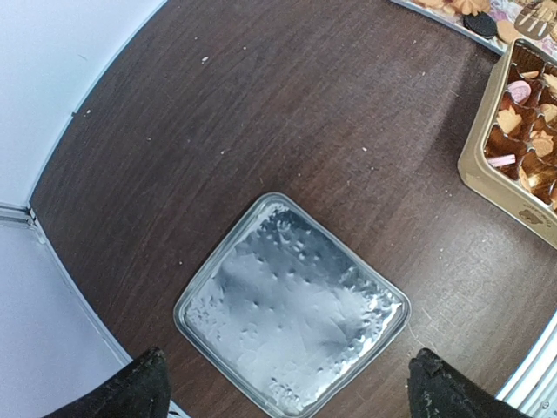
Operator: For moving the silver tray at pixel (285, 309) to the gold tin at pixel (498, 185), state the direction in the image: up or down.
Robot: up
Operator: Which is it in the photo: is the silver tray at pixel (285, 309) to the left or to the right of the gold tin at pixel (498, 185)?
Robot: left
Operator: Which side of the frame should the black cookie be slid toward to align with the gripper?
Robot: left
